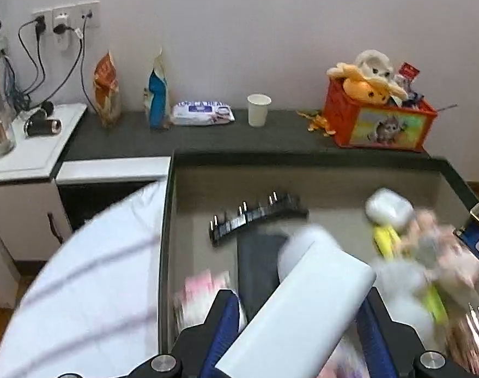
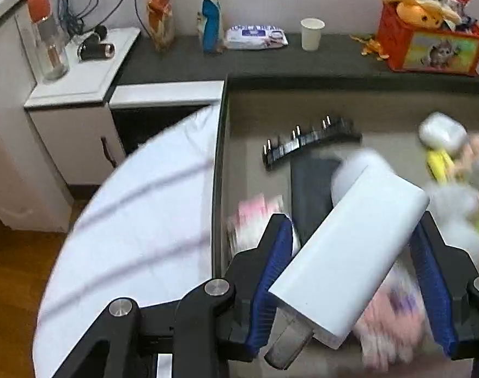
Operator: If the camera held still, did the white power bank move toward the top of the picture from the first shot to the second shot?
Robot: yes
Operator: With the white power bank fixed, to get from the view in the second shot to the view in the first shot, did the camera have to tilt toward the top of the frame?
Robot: yes
